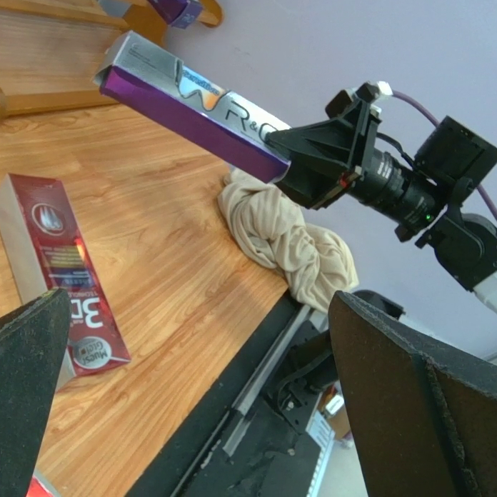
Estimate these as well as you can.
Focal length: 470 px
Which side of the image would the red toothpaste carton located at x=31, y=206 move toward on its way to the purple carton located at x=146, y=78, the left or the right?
Right
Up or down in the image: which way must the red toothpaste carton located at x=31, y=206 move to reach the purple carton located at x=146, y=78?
Up
